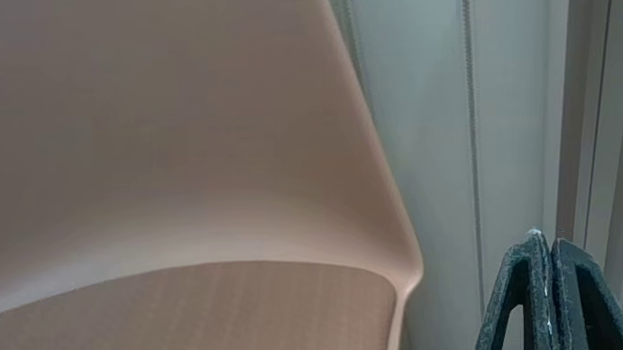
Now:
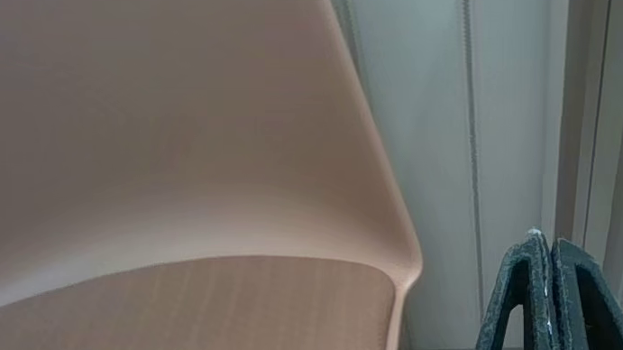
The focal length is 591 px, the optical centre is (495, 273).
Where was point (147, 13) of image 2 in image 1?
[150, 21]
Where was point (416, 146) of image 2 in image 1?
[417, 152]
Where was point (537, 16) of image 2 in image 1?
[538, 23]
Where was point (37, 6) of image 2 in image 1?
[41, 14]
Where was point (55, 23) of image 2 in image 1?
[59, 30]
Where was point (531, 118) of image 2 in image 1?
[532, 124]
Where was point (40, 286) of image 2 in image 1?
[42, 291]
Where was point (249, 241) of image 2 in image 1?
[250, 246]
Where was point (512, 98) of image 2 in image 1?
[513, 104]
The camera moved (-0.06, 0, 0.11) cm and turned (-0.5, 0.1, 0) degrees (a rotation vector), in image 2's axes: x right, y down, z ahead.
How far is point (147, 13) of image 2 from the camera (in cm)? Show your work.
Same point in image 1: (150, 21)
Lens distortion: small
Corrected for the turn = (150, 21) rotated by (0.5, -0.1, 0) degrees = (147, 15)
Disparity in y = 15 - 13 = 2 px, too small to triangulate
Estimated depth ≈ 44.7 cm
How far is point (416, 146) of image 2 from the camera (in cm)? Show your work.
Same point in image 1: (417, 152)
Lens distortion: small
Corrected for the turn = (417, 152) rotated by (0.5, -0.1, 0) degrees = (416, 147)
Disparity in y = 147 - 146 = 1 px, too small to triangulate
Estimated depth ≈ 68.5 cm
